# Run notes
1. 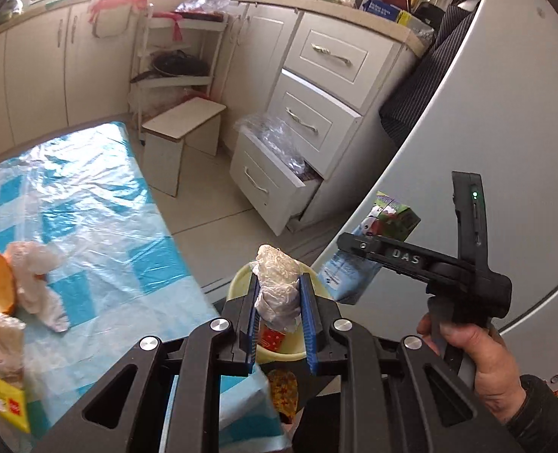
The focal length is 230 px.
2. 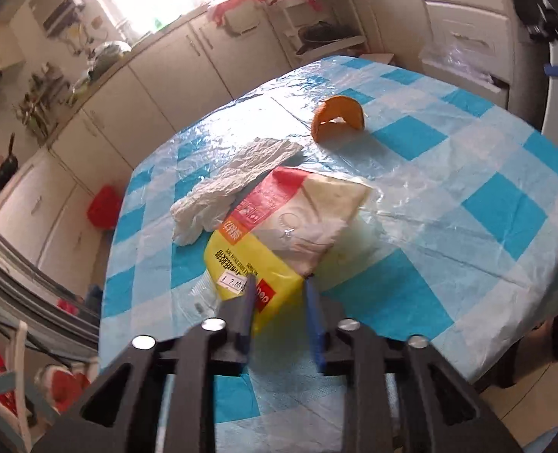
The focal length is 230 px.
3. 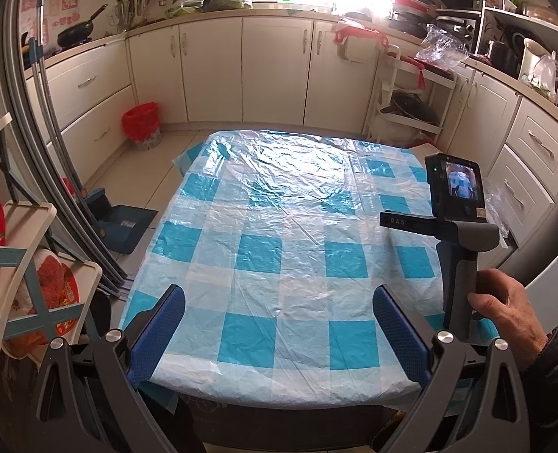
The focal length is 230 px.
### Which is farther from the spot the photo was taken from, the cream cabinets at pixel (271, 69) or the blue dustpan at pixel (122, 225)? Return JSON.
{"value": "cream cabinets"}

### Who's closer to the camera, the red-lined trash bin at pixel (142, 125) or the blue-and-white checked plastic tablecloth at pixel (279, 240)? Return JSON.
{"value": "blue-and-white checked plastic tablecloth"}

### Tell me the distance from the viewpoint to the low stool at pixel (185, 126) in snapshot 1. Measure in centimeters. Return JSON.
{"value_cm": 70.5}

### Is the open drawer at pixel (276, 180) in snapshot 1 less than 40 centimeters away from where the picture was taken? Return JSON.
{"value": false}

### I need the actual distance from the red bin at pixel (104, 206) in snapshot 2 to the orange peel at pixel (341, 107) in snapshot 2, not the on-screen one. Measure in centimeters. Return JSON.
{"value_cm": 136.2}

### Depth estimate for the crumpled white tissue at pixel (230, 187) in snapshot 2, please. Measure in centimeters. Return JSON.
{"value_cm": 21.1}

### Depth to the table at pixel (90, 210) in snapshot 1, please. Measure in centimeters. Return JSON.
{"value_cm": 22.3}

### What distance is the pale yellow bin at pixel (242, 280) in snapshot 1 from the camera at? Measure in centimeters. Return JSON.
{"value_cm": 46.6}

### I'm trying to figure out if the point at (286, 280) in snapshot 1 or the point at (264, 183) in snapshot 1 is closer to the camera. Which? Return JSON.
{"value": "point at (286, 280) in snapshot 1"}

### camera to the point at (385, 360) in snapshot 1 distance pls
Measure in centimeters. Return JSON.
{"value_cm": 6.4}

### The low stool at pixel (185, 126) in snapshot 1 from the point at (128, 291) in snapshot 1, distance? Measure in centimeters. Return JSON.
{"value_cm": 68.0}

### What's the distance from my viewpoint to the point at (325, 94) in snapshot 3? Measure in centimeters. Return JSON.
{"value_cm": 114.3}

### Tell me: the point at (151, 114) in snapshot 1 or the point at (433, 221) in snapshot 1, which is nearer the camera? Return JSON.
{"value": "point at (433, 221) in snapshot 1"}

